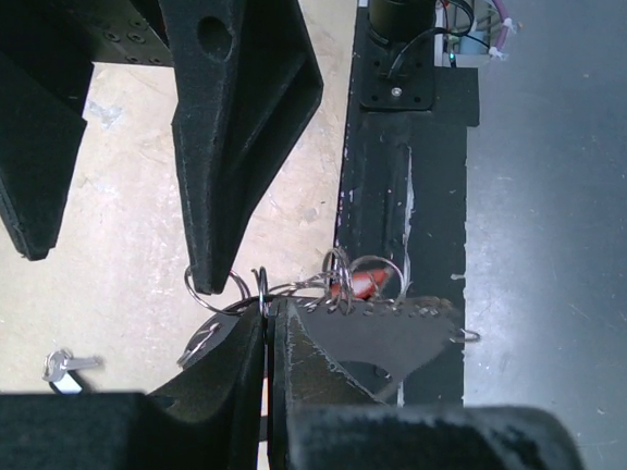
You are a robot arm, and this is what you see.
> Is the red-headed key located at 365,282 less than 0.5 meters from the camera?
Yes.
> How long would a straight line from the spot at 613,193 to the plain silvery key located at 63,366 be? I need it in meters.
Close to 0.502 meters.
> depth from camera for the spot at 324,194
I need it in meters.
Roughly 0.437 meters from the viewpoint.
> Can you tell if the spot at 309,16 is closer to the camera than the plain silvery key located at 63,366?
No.
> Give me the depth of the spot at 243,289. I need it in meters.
The depth is 0.401 meters.
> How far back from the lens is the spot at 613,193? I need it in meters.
I'd estimate 0.409 meters.
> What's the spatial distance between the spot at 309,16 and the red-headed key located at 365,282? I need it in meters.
Somewhere around 0.300 meters.
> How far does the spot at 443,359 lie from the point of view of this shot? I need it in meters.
0.377 meters.
